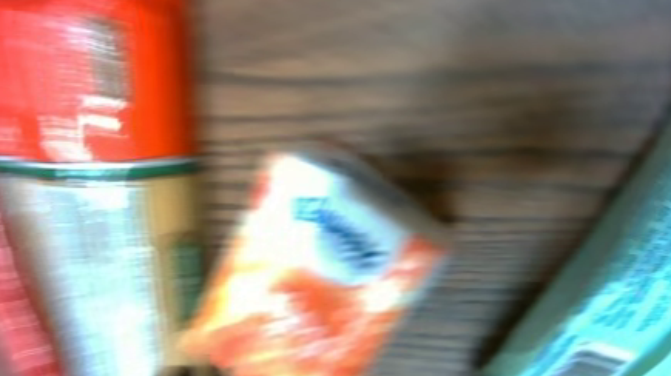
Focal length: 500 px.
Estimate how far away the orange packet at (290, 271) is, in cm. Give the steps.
Physical span ~ 5.2 cm
Edge pixels: (233, 233), (388, 337)
Apparent span = sqrt((388 - 233)**2 + (337 - 233)**2) = 187 px
Distance = focal length * physical span / apparent span = 500 * 5.2 / 187 = 13.9 cm
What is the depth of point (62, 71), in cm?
13.9
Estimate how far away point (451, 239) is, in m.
0.15
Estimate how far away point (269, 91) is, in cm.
15.7
